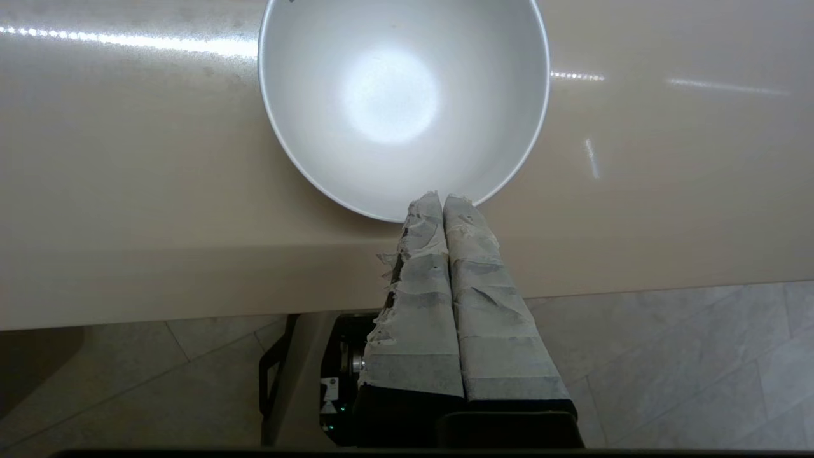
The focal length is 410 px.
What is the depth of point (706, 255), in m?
0.301
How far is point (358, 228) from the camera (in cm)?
23.1
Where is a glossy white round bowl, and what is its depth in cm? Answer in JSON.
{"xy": [405, 80], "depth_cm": 20.8}
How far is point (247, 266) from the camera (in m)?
0.220
